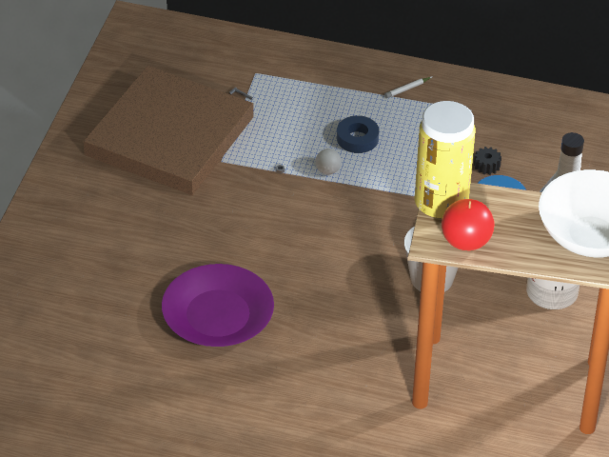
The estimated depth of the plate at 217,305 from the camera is 11 feet.
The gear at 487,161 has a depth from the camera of 11 feet.
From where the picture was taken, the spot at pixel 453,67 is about 12 feet away.
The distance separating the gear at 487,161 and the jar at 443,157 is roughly 2 feet.
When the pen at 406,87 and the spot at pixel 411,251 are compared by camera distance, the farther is the pen at 406,87.
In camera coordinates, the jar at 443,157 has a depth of 9 feet.
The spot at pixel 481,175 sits 11 feet from the camera.
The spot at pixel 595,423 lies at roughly 10 feet from the camera.
